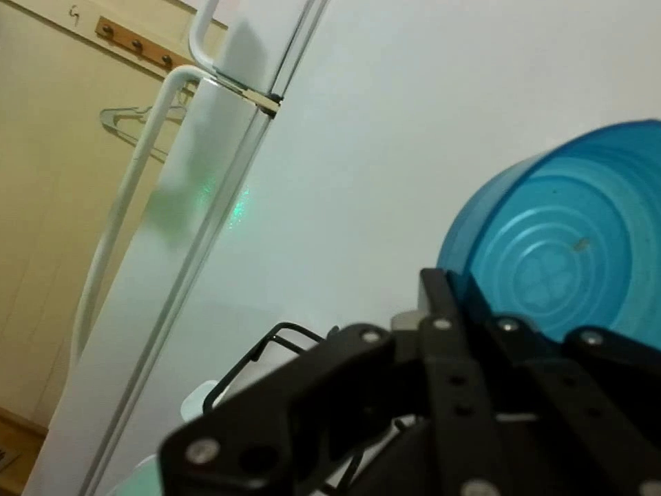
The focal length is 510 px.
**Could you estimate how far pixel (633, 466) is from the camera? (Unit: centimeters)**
7.1 cm.

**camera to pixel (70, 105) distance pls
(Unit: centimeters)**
132.8 cm.

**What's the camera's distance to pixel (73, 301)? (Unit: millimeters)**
1406 mm.

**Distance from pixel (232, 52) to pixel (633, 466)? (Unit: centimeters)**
57.2 cm.

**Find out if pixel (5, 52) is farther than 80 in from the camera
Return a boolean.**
False

